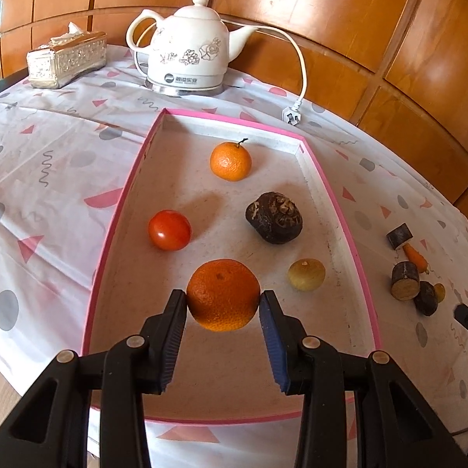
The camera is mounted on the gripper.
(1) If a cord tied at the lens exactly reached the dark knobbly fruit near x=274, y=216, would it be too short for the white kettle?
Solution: Yes
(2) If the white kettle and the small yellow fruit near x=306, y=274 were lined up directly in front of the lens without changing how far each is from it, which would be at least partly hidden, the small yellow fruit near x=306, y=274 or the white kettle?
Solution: The white kettle
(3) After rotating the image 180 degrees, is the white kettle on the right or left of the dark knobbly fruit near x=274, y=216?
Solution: Right
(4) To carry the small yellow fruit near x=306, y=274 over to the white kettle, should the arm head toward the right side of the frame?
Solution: No
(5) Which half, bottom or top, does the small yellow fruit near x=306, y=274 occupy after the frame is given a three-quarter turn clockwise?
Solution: Top
